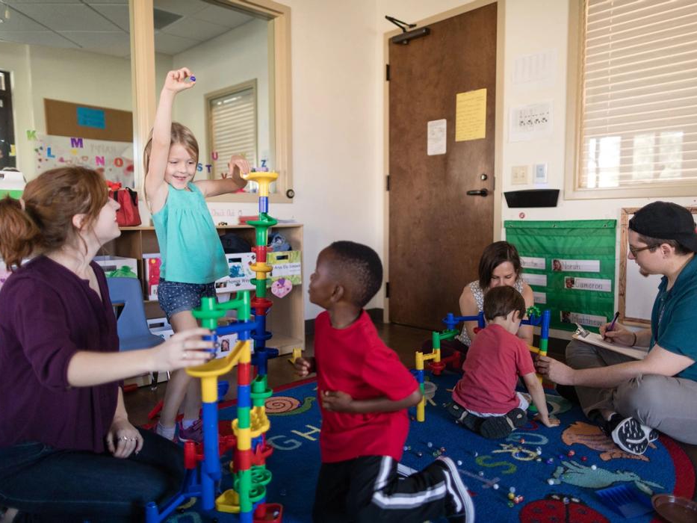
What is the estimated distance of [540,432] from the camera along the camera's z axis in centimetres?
216

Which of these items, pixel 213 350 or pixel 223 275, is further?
pixel 223 275

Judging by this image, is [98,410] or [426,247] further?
[426,247]

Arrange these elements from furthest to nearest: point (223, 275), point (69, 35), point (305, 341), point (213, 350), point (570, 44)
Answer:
1. point (69, 35)
2. point (305, 341)
3. point (570, 44)
4. point (223, 275)
5. point (213, 350)

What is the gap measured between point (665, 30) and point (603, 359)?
1.97 metres

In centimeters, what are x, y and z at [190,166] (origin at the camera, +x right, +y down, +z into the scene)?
(-59, -35, 195)

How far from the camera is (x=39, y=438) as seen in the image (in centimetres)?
123

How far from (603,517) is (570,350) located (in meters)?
1.19

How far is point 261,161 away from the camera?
447cm

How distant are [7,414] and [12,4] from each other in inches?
166

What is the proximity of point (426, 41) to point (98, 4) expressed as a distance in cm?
268

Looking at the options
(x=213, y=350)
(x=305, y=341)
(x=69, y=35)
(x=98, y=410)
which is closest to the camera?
(x=213, y=350)

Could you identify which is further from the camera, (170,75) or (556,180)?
(556,180)

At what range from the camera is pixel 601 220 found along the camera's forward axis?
3217 mm

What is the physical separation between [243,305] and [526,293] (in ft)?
6.40

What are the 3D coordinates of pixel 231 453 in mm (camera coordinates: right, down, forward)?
(-455, 746, 2015)

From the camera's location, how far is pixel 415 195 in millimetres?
4285

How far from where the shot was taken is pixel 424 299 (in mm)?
4275

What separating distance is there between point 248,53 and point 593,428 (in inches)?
163

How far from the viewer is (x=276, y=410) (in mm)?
2429

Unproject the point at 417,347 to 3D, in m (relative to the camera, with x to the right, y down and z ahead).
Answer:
(0.49, 0.61, 3.69)

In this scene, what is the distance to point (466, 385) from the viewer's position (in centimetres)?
225

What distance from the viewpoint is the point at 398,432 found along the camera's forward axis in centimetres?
138
